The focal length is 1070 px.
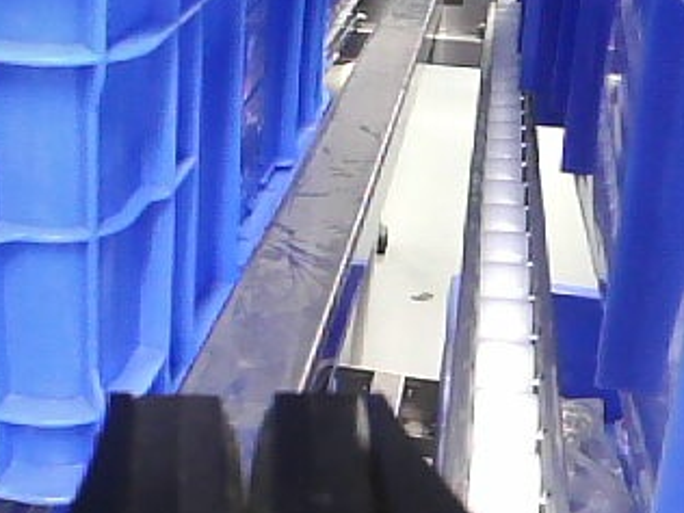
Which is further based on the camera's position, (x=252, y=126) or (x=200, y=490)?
(x=252, y=126)

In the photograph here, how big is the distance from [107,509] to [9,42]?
0.585 ft

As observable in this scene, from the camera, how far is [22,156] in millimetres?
259

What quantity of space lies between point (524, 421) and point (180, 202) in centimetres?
14.3

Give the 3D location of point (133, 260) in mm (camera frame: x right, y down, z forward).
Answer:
(-59, 1, 304)

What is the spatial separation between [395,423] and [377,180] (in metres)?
0.410

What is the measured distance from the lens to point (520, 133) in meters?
0.663

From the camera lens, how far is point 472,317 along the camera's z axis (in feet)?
1.468

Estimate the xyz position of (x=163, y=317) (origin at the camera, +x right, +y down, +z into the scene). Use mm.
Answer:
(-54, 18, 324)

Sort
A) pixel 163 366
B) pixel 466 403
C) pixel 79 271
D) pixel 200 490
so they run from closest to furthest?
pixel 200 490, pixel 79 271, pixel 163 366, pixel 466 403

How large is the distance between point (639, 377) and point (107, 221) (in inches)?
6.64

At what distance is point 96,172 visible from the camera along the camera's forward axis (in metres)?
0.262

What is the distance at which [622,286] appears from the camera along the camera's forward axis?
334mm

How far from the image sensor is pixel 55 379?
28.8 cm

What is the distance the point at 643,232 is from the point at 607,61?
0.601 feet

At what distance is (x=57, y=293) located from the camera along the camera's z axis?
10.88 inches

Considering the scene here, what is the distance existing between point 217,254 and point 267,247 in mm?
40

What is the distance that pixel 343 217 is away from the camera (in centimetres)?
47.0

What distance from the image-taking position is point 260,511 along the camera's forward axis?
96 mm

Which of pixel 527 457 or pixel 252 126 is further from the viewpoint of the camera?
pixel 252 126

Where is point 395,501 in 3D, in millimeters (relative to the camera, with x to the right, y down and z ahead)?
(5, 22, 98)

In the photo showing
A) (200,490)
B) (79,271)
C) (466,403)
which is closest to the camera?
(200,490)
